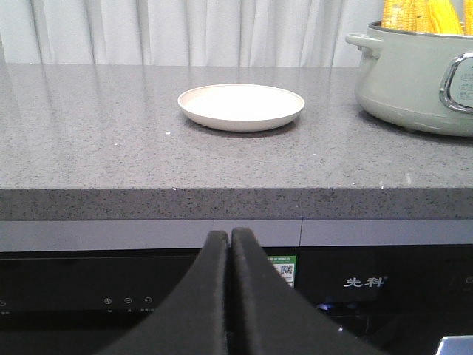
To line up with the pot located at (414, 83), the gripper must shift right.
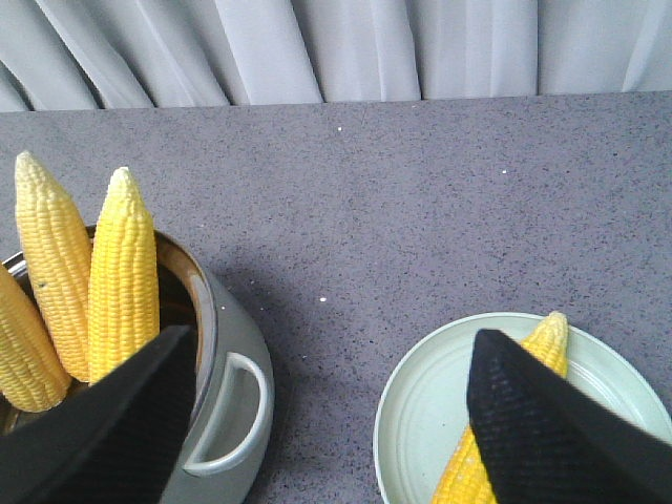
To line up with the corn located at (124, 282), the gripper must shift left.
